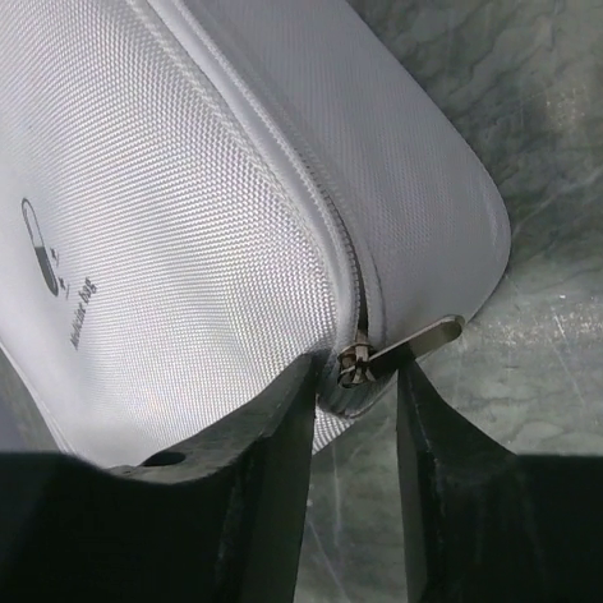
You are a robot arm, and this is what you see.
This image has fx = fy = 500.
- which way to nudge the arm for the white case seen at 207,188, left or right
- left
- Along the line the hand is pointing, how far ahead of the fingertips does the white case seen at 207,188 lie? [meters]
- approx. 0.025m
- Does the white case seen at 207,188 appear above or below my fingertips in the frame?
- above
